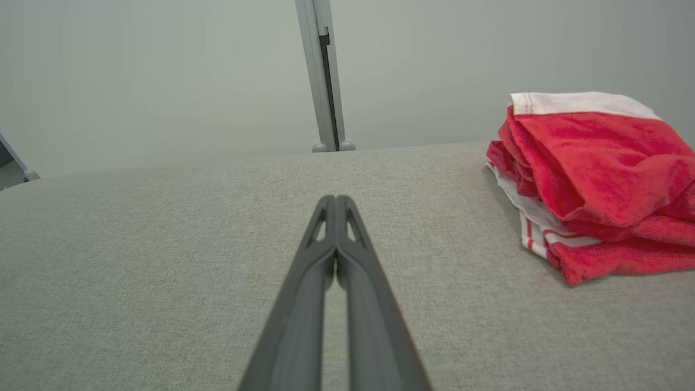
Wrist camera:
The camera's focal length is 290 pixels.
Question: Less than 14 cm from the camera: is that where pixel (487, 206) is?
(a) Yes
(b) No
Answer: b

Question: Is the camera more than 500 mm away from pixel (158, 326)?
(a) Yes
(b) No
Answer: b

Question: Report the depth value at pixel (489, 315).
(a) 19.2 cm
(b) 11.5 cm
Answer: a

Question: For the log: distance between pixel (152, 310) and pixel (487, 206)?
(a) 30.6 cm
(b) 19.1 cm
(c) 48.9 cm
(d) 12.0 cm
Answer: a

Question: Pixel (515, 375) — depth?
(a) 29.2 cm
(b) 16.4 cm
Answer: b

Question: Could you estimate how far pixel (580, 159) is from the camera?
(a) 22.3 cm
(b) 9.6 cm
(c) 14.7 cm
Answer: a

